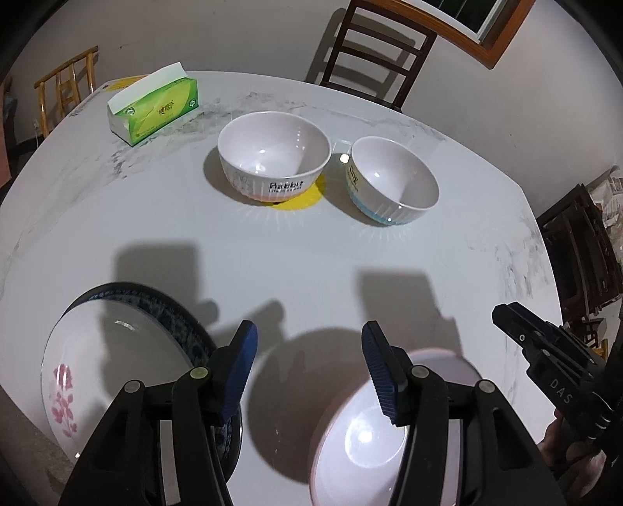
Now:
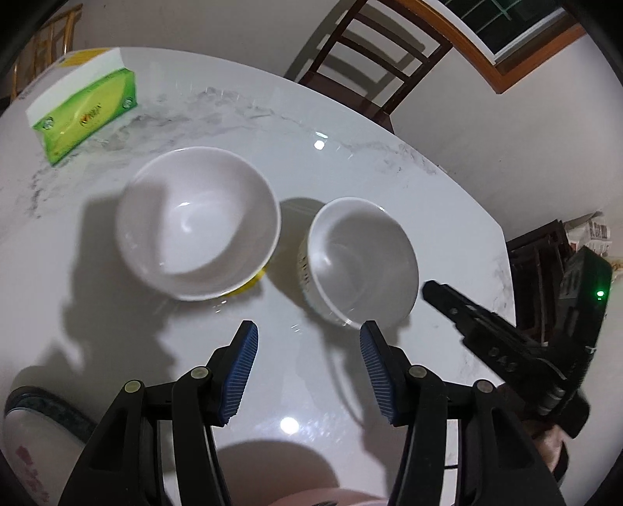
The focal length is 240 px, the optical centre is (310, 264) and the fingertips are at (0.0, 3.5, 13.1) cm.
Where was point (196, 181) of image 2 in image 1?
[266, 136]
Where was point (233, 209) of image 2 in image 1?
[294, 154]
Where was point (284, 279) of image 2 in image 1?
[338, 200]
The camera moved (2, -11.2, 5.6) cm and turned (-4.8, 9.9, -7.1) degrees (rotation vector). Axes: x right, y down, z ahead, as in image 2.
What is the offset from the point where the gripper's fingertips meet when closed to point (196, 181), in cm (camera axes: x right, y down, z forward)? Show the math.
Match in image 1: (266, 136)
Lens distortion: too large to triangulate
Estimated depth ≈ 16.9 cm
Right of the camera ≈ -9.2 cm
Down from the camera ≈ -6.7 cm
From the fingertips = (right, down, depth) - fingertips = (-9.2, -6.7, 16.9) - (0.0, 3.5, 13.1) = (-9.2, -10.2, 3.8) cm
Between the fingers? no
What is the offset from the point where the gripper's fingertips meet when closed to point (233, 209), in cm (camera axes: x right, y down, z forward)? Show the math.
Match in image 1: (294, 154)
Lens distortion: too large to triangulate
Estimated depth ≈ 19.4 cm
Right of the camera ≈ -6.6 cm
Down from the camera ≈ -4.7 cm
From the fingertips = (right, down, depth) - fingertips = (-6.6, -4.7, 19.4) - (0.0, 3.5, 13.1) = (-6.6, -8.2, 6.3) cm
Between the fingers? no
